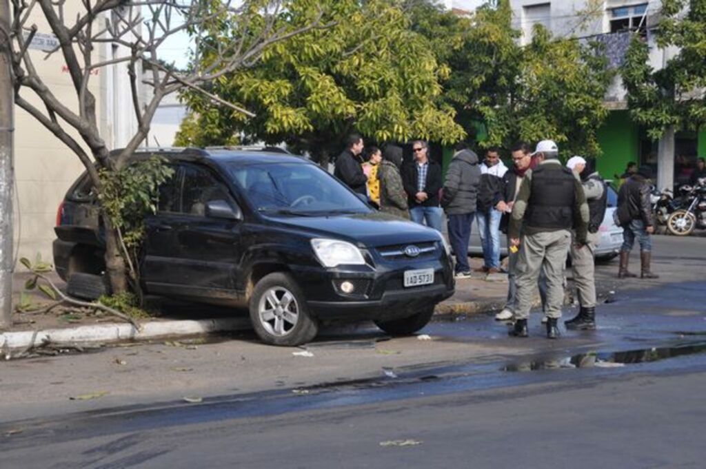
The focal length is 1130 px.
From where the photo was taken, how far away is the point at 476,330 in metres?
11.6

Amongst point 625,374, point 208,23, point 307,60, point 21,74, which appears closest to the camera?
point 625,374

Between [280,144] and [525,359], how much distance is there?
14479 mm

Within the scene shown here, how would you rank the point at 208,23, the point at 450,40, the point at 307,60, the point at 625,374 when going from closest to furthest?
the point at 625,374
the point at 208,23
the point at 307,60
the point at 450,40

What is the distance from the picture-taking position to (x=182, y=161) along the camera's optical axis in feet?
38.4

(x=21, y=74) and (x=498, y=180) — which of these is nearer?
(x=21, y=74)

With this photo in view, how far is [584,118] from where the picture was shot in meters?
30.4

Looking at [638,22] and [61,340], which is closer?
[61,340]

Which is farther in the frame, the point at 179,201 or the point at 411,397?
the point at 179,201

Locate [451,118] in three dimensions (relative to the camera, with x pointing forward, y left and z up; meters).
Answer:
(25.58, -2.23, 2.65)

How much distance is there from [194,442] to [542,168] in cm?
554

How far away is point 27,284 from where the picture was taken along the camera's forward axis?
12.9 m

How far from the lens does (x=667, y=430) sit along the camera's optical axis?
673cm

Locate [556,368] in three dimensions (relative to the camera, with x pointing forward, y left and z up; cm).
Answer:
(916, -166, -109)

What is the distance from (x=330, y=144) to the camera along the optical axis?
2319cm

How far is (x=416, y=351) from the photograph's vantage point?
10.2 metres

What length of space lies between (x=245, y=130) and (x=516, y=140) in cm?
1093

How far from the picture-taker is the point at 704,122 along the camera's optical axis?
28266mm

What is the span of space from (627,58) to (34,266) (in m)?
19.8

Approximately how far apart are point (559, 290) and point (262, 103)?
1105 centimetres

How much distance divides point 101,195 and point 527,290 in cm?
444

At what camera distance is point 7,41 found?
10.2 meters

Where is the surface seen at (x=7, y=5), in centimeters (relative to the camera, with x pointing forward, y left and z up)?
(1039, 319, 211)
